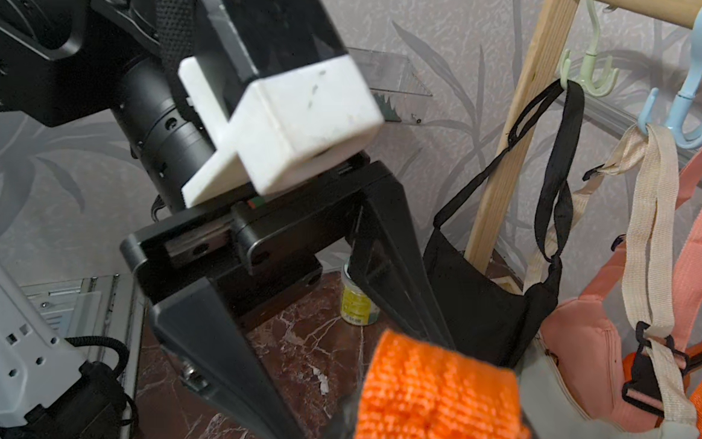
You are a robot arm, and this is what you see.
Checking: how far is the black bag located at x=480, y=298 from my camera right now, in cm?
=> 63.7
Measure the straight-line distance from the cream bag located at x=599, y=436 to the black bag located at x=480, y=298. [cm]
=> 26.4
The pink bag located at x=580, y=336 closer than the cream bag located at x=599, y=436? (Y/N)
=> N
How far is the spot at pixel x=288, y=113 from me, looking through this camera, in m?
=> 0.100
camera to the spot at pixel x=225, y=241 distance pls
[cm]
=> 17.3
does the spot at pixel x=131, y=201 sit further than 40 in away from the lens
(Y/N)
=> N
